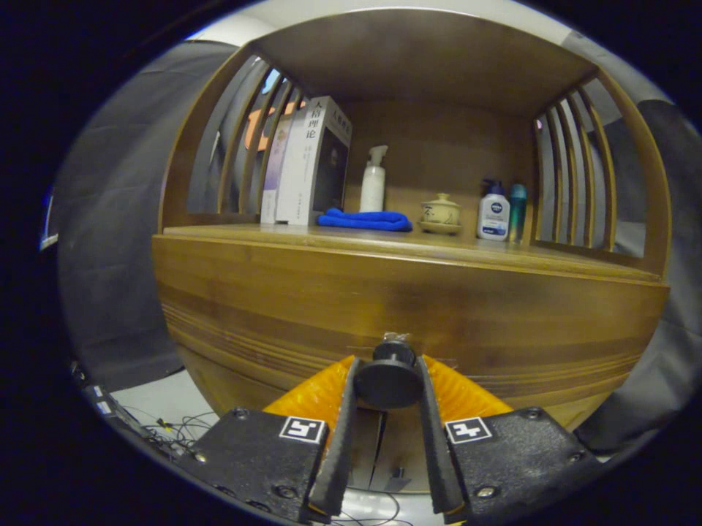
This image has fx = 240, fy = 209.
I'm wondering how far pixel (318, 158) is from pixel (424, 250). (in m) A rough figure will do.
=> The distance is about 0.31 m.
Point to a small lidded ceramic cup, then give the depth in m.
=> (440, 213), 0.38 m
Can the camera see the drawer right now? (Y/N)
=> Y
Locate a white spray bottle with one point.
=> (373, 181)
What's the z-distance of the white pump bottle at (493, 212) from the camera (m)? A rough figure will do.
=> 0.38 m or so.
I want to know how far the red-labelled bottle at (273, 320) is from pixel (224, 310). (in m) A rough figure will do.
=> I don't see any red-labelled bottle in this image.
